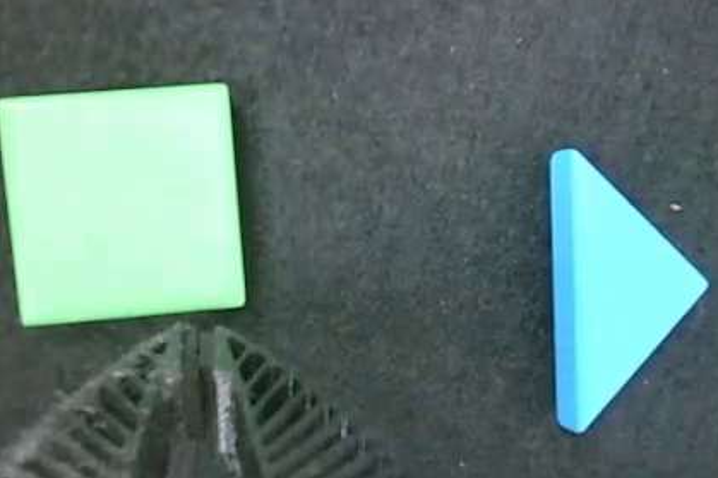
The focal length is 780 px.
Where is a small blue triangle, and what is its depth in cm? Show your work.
Pixel: (605, 288)
Edges: (553, 291), (709, 287)
Apparent size = √((709 - 553)² + (291 - 287)²) = 156 px
Physical size ≈ 2.5 cm
Depth = focal length × physical size / apparent size = 780 × 2.5 / 156 = 12.5 cm
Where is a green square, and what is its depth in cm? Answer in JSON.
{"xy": [120, 201], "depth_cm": 12.3}
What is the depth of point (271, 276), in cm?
13.5
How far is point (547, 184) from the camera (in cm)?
13.7
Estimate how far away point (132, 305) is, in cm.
12.5
